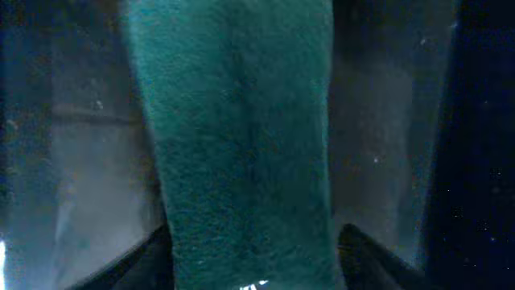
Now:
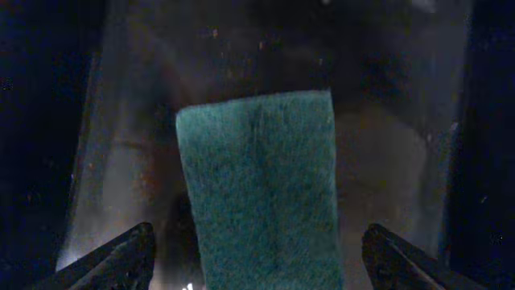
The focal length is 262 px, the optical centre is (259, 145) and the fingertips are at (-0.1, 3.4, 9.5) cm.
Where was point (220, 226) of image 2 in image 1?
[184, 149]
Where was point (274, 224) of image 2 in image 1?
[252, 151]
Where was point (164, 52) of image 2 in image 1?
out of view
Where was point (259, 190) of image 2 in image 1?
[235, 109]
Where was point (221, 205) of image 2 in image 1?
[187, 122]
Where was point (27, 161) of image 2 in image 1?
out of view
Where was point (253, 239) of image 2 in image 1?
[227, 167]
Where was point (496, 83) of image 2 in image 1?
out of view
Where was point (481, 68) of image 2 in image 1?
out of view
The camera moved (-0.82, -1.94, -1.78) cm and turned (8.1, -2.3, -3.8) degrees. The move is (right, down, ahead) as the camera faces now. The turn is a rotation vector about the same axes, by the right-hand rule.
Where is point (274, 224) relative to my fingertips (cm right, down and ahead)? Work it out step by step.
In image 1: (252, 151)
Lens distortion: small
With the camera's turn undone = (252, 151) rotated by (-8.1, 2.3, 3.8) degrees = (261, 188)
Disparity in y = 188 − 224 = -36 px
Pixels from centre = 188 − 145 = 43 px
Depth = (focal length × move down − pixels from centre × move ahead) ÷ disparity = (262 × (-1.94) − 43 × (-1.78)) ÷ (-36) = (-508.28 − (-76.54)) ÷ (-36) = -431.74 ÷ (-36) = 12.0 cm
Right of the camera = (x − centre x) × depth ÷ focal length = (274 − 259) × 12.0 ÷ 262 = 0.7 cm
Down from the camera = (y − centre y) × depth ÷ focal length = (224 − 145) × 12.0 ÷ 262 = 3.6 cm
Offset = (right, down, depth) − fingertips = (0.7, 3.6, 12.0) − (-0.1, 3.4, 9.5) = (0.8, 0.2, 2.5) cm
Between the fingers? no
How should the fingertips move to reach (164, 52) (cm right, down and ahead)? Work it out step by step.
In image 1: out of view, so can't triangulate
Depth by eye ≈ 12.2 cm
Right of the camera = (x − centre x) × depth ÷ focal length = (164 − 259) × 12.2 ÷ 262 = -4.4 cm
Down from the camera = (y − centre y) × depth ÷ focal length = (52 − 145) × 12.2 ÷ 262 = -4.3 cm
Offset = (right, down, depth) − fingertips = (-4.4, -4.3, 12.2) − (-0.1, 3.4, 9.5) = (-4.3, -7.7, 2.7) cm
Between the fingers? no
